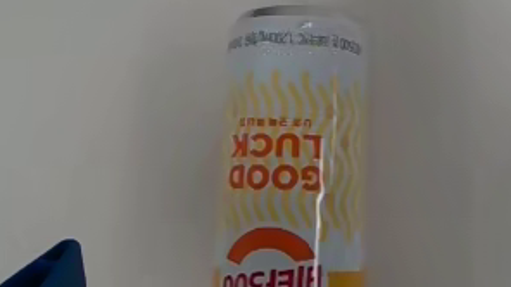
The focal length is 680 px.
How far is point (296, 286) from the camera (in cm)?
21.3
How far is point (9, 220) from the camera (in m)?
0.286
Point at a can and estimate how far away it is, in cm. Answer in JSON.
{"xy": [289, 275], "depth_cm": 21.4}
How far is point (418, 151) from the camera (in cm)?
26.8
